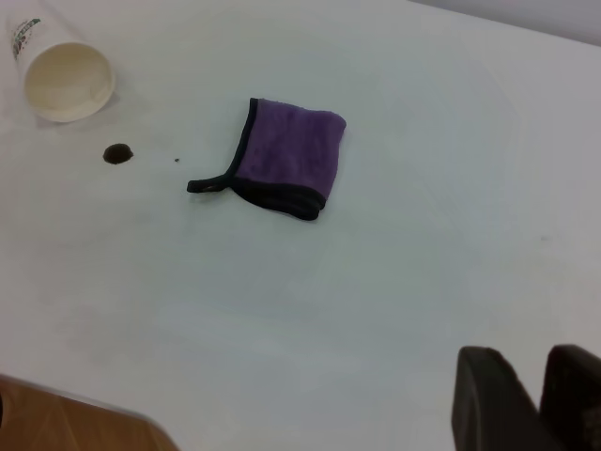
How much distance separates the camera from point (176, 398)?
453 mm

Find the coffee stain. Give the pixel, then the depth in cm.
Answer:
(117, 154), 57.6 cm

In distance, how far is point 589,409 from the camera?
10.7 cm

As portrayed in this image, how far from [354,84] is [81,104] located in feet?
0.979

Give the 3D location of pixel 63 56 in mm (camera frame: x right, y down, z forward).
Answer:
(-230, -173, 573)

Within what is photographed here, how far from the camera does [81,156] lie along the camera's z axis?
0.571 meters

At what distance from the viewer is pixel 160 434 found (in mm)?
440

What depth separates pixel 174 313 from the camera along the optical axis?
491mm

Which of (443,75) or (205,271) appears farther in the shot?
(443,75)

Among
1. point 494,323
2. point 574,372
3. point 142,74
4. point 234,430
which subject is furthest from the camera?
point 142,74

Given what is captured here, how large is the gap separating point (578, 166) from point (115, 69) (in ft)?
1.688

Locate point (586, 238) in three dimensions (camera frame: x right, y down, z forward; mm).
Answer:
(285, 8, 565)

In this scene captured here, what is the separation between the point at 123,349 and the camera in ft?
1.546

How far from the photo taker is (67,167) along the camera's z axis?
1.845 ft

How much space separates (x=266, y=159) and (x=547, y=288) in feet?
0.961

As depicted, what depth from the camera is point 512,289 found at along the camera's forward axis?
0.528 meters

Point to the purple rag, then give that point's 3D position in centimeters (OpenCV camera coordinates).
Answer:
(286, 155), at (-0.9, -7.6, 57.5)

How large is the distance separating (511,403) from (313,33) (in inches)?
25.74
